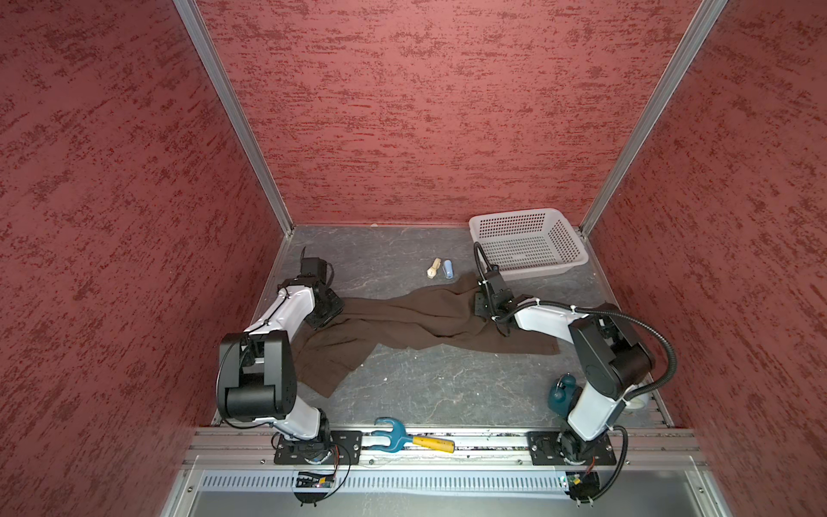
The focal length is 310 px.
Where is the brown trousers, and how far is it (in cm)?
(443, 313), 96.4 cm
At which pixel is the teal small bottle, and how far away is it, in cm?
(560, 397), 76.1 cm
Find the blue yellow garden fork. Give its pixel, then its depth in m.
(398, 432), 0.770 m
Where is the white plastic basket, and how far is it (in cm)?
(524, 244), 117.9 cm
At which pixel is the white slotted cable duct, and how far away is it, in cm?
(453, 482), 71.5 cm
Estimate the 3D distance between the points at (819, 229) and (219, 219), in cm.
128.5
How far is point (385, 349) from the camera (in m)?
0.912
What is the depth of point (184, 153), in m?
0.733
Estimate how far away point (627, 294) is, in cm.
103.4
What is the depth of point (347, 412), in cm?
80.9
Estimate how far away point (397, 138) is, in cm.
96.9
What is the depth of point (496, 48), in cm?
78.2
